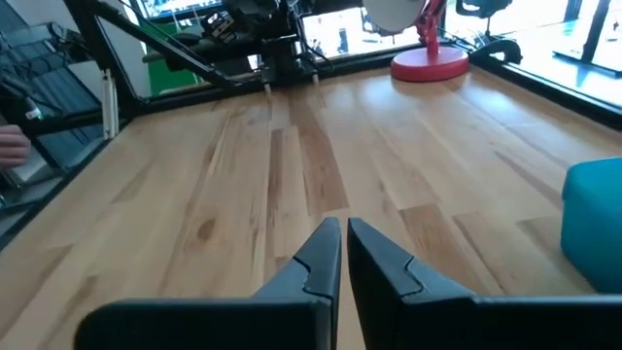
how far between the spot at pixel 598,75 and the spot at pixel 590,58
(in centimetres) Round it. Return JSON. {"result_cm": 36}
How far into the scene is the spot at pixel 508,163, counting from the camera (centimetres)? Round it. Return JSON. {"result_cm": 35}
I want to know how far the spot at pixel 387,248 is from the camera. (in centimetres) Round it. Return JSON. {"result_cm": 8}
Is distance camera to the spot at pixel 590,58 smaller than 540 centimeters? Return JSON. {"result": true}
